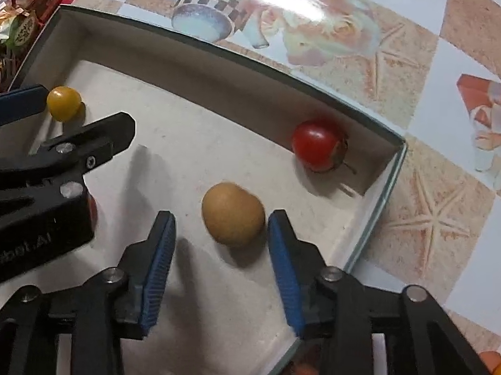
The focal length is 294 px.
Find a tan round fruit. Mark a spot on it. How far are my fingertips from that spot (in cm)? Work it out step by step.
Where the fingertips would meet: pixel (222, 226), depth ≈ 12.9 cm
Tan round fruit: pixel (233, 220), depth ≈ 10.8 cm
Ahead = object depth - fingertip depth = 10.8 - 12.9 = -2.1 cm
Right of the fingertips ≈ 0.4 cm
Down from the fingertips ≈ -0.9 cm
Straight-line distance = √(ahead² + right² + down²) = √((-2.1)² + 0.4² + (-0.9)²) = 2.3 cm
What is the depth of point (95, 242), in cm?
15.0
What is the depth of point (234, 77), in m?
0.133
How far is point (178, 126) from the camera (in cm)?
15.2
